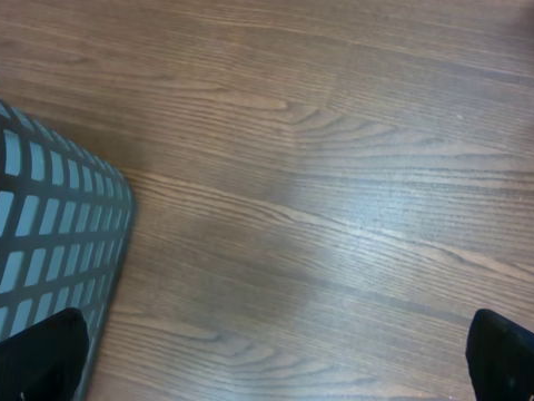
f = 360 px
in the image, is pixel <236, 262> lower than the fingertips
no
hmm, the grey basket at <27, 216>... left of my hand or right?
left
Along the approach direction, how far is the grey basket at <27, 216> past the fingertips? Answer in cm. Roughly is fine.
approx. 13 centimeters
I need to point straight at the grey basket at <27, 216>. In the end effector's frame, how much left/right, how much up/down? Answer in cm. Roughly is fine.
left: 15 centimeters, then down: 3 centimeters
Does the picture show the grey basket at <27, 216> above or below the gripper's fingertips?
above
